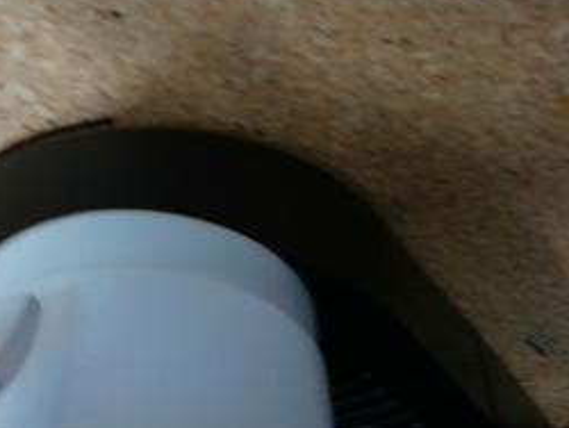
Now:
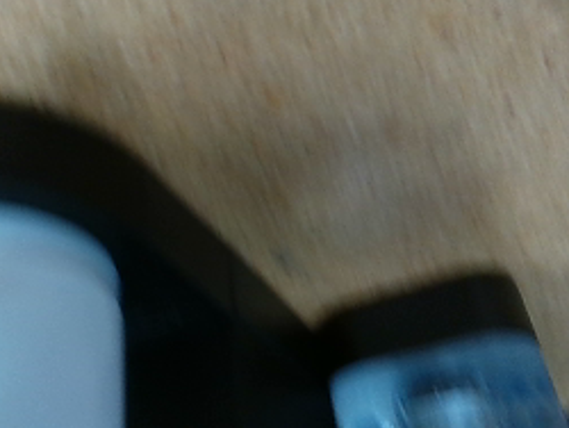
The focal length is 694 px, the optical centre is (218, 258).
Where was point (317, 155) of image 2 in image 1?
out of view
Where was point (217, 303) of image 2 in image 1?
[476, 403]
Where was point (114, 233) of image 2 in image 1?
[355, 305]
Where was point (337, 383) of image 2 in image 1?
out of view
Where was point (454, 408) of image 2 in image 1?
out of view
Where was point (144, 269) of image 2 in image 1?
[386, 356]
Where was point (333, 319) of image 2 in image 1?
out of view
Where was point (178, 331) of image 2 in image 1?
out of view
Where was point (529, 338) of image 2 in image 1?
out of view
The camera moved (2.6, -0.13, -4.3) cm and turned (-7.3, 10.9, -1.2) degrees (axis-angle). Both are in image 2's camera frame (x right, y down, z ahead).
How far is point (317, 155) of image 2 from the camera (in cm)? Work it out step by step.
Same point in image 1: out of view, so can't triangulate
Depth by eye ~ 19.6 cm
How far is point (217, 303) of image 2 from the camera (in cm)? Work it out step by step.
Same point in image 1: (476, 403)
Lens distortion: small
Without the rotation = (476, 403) rotated by (7.3, -10.9, 1.2) degrees = (329, 311)
Shift in x = 329 - 217 = 112 px
Pixels from centre = 329 - 218 = 111 px
Depth = (focal length * move right - pixels from centre * move ahead) / shift = (694 * 2.6 - 111 * (-4.3)) / 112 = (1804.4 - (-477.3)) / 112 = 2281.7 / 112 = 20.4 cm
